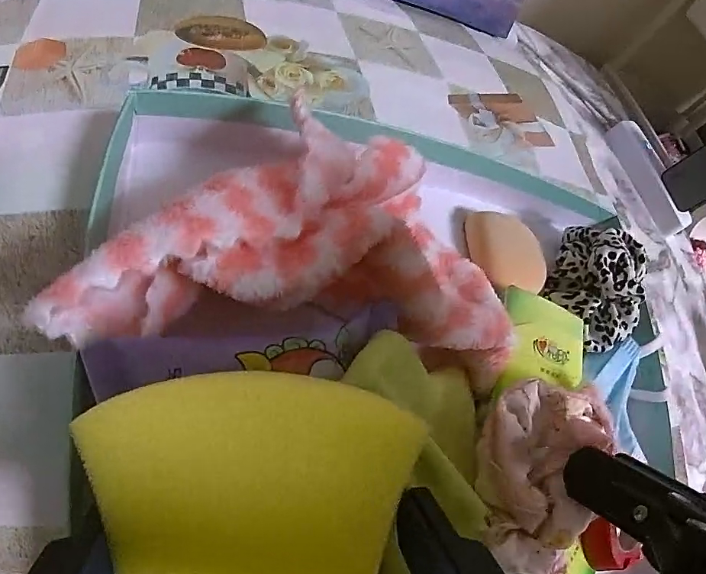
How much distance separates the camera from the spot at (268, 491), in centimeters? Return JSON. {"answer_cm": 8.4}
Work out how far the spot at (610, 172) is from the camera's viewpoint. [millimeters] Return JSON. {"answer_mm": 376}
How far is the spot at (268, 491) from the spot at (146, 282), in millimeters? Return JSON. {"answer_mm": 63}
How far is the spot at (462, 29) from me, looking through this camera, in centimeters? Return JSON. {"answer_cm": 37.0}
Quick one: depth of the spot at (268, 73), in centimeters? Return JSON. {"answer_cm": 24.2}
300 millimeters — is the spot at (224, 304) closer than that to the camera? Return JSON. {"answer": true}
